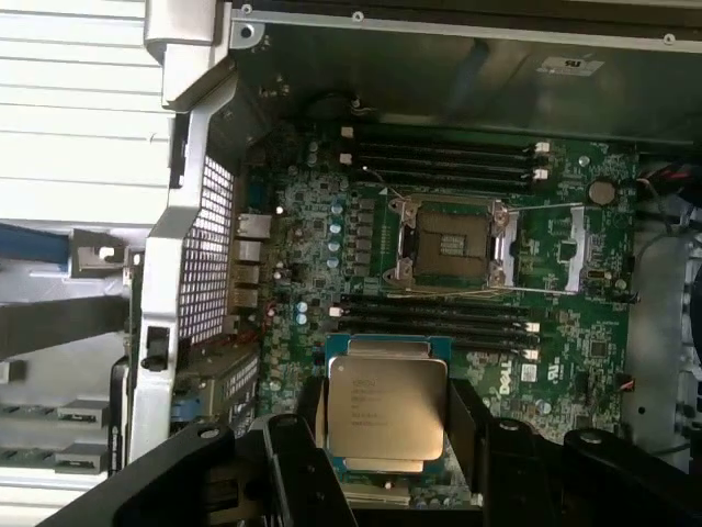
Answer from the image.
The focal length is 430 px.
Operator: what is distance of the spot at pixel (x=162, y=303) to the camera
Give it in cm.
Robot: 19
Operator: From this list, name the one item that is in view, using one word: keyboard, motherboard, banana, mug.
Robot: Motherboard
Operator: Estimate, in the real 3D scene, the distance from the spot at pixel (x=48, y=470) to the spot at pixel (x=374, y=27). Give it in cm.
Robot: 40
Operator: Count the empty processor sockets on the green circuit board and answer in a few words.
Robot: One empty socket
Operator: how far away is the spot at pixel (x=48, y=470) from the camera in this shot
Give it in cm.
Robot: 35
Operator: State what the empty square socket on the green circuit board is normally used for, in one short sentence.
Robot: It holds a processor and connects it to the motherboard.
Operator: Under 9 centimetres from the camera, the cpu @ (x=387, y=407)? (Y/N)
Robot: N
